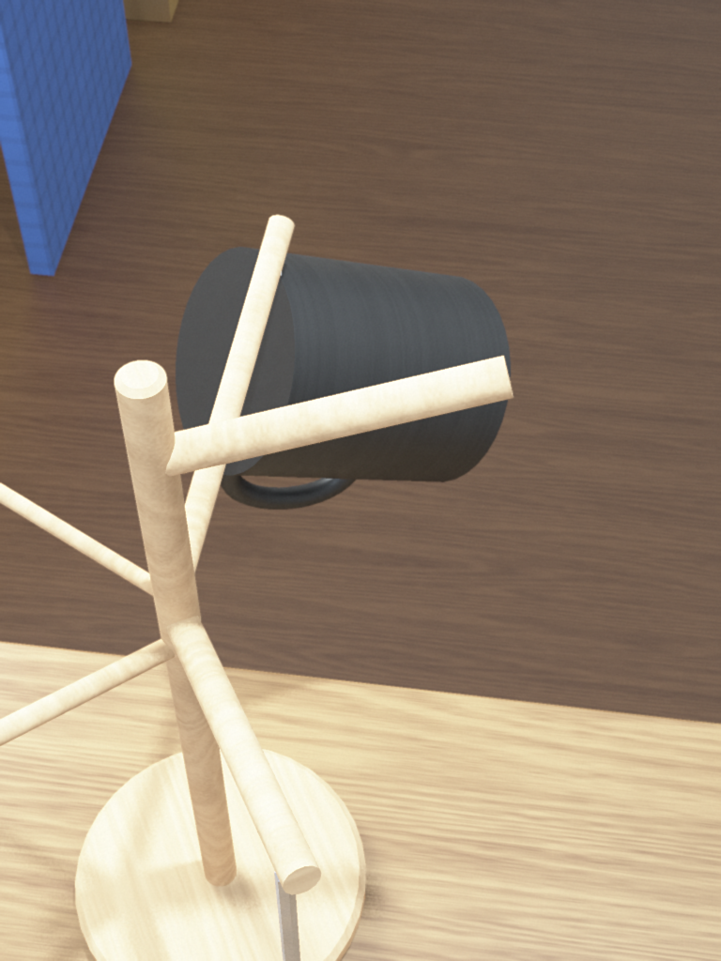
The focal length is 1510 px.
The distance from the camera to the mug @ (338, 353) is 22.3 in.
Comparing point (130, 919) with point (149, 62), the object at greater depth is point (149, 62).
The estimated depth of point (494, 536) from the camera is 68.9 in.
